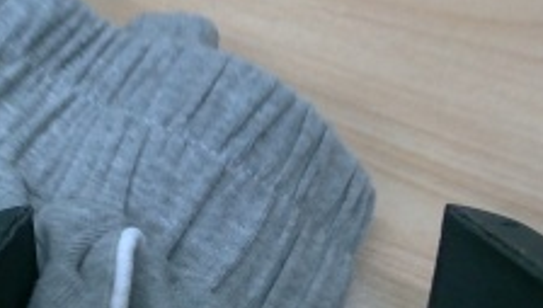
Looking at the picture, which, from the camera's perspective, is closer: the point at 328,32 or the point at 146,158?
the point at 146,158

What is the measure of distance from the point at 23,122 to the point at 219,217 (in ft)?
0.155

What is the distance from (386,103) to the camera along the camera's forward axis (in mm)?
152

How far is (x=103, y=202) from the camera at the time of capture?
9.3cm

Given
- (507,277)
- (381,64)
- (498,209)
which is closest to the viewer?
(507,277)

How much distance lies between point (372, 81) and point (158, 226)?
0.283ft

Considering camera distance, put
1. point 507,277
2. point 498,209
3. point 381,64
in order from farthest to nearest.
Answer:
point 381,64 > point 498,209 > point 507,277

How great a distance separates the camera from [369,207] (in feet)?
0.436

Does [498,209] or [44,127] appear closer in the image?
[44,127]

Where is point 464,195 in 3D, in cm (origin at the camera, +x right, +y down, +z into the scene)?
(4.7, 1.1, 13.8)

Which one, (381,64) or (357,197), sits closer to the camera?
(357,197)

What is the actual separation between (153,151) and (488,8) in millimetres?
117

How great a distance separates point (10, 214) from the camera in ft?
0.261

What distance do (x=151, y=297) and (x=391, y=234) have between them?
7.2 centimetres

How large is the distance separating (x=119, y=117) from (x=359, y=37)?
8.6 cm

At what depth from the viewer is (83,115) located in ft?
0.341

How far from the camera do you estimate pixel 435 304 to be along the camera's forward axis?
9.3 centimetres

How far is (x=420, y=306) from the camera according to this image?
0.409 feet

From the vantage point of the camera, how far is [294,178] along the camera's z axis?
0.334 ft

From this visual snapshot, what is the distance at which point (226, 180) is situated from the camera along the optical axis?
9.6cm

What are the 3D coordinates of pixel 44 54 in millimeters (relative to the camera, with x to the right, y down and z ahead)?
(-51, -23, 114)

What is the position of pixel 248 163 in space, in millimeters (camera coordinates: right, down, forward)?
(-5, 2, 99)
